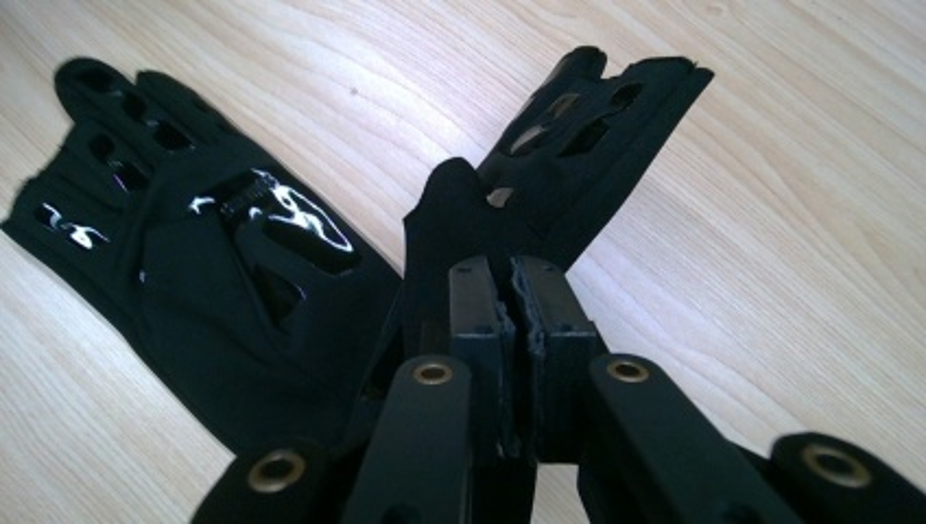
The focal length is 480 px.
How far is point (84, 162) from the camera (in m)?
0.20
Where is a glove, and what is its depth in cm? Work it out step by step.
Pixel: (243, 289)
Edge pixels: (128, 339), (288, 172)
Apparent size = sqrt((288 - 128)**2 + (339 - 172)**2) = 231 px
Real size ~ 9.6 cm
Distance from the camera = focal length * real size / apparent size = 480 * 9.6 / 231 = 19.9 cm
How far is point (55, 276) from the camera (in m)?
0.21
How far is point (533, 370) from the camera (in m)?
0.08
